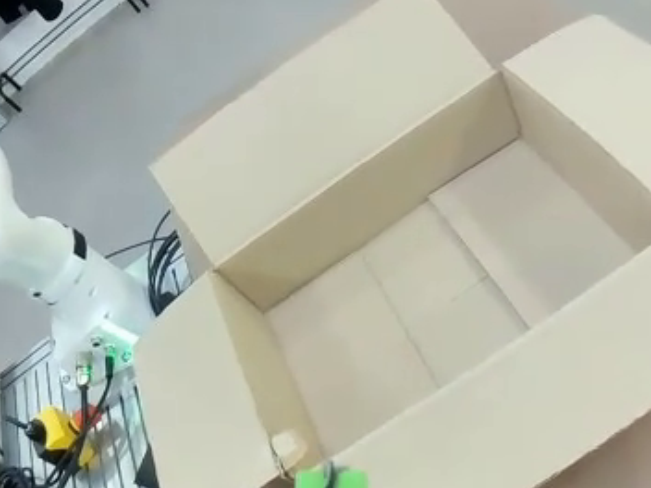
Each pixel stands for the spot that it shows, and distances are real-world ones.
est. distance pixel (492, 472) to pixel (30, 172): 333.4 cm
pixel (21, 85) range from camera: 404.8 cm
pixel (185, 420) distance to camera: 55.7 cm
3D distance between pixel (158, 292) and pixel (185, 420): 45.9 cm
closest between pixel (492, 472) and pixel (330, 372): Pixel (492, 472)
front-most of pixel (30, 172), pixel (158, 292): Pixel (158, 292)
